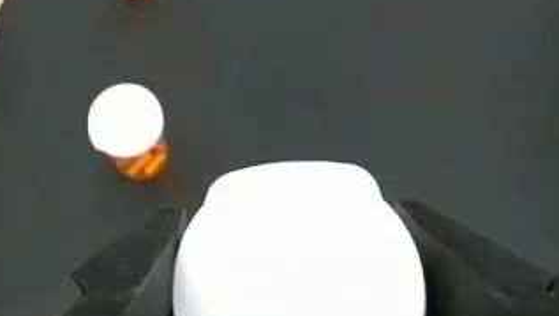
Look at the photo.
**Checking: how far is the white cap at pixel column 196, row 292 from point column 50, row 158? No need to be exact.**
About 13 in

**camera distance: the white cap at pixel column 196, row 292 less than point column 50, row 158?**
Yes

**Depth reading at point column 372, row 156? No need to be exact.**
About 16 in

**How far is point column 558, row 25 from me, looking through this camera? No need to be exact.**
About 18 in

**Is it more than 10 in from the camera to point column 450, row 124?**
Yes

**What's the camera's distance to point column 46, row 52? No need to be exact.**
About 17 in

